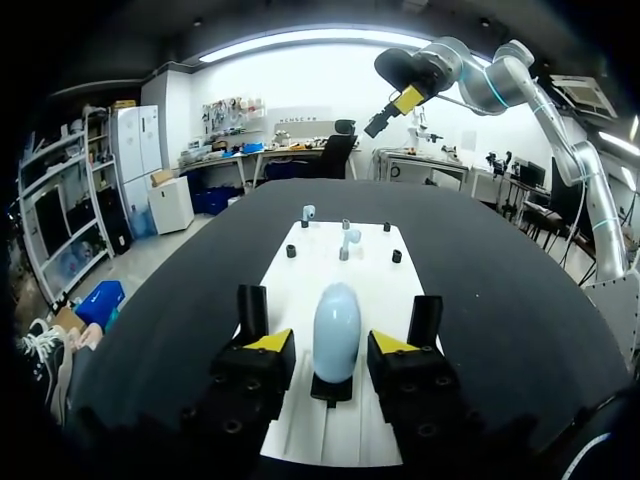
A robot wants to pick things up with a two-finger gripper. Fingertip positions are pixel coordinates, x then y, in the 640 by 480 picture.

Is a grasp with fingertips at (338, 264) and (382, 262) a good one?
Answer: No

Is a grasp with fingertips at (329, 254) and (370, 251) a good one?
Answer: Yes

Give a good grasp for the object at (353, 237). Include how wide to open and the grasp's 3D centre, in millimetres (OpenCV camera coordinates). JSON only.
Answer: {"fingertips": [[321, 256], [376, 248]], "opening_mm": 66, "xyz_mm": [17, 1, 235]}

